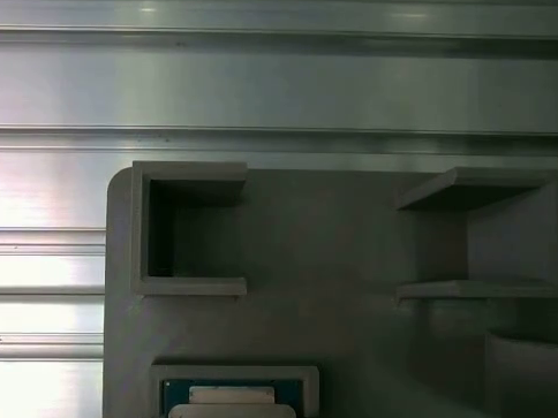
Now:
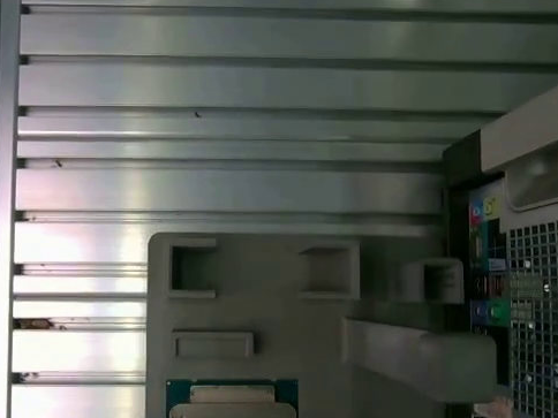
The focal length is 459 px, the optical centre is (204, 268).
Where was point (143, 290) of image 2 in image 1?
[99, 282]
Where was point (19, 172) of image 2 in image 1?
out of view
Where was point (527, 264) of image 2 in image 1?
out of view
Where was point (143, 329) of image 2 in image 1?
[97, 354]
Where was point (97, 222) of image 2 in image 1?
[15, 152]
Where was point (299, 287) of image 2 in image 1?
[402, 273]
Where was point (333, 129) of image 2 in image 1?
out of view
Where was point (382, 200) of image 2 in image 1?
[553, 111]
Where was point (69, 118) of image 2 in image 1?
out of view
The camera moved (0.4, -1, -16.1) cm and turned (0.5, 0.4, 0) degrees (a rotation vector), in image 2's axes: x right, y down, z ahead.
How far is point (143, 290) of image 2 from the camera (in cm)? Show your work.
Match in image 1: (99, 282)
Lens distortion: small
Corrected for the turn = (99, 282) rotated by (-0.5, -0.4, 0) degrees = (96, 286)
Parallax in x = 96 − 143 = -47 px
Pixels from centre = 96 − 204 = -108 px
Depth = (focal length × move right − pixels from centre × move ahead) / parallax = (459 × 0.4 − (-108) × (-16.1)) / (-47) = (183.6 − 1738.8) / (-47) = -1555.2 / (-47) = 33.1 cm
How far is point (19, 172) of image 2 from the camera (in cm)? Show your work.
Match in image 1: out of view, so can't triangulate
Estimated depth ≈ 33.9 cm
